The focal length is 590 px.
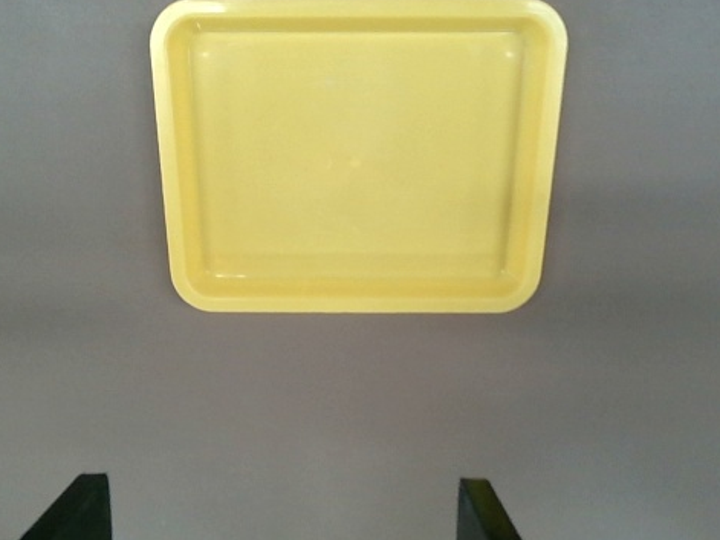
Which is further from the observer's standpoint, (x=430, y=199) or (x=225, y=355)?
(x=225, y=355)

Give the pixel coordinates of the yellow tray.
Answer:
(356, 303)

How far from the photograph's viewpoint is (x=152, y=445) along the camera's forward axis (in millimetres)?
613

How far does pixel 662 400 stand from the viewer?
61.0 cm

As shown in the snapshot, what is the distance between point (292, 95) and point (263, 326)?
21.8 centimetres

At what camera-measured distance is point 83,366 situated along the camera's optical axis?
1.908ft

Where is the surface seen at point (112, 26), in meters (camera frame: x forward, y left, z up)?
(0.485, 0.208, 0.204)

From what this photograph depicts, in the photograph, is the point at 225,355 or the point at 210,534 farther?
the point at 210,534

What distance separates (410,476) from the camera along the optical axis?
2.072 feet

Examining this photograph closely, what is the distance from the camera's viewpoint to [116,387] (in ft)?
1.936

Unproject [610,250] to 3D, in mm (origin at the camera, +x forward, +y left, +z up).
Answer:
(558, -231, 18)

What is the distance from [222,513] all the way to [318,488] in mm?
112

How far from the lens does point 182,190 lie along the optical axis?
0.508 metres

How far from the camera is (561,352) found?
1.937 ft

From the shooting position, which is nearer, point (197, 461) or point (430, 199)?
point (430, 199)

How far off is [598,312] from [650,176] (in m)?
0.134

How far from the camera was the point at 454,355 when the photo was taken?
1.929 ft

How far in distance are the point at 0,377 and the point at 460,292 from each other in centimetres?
47.0
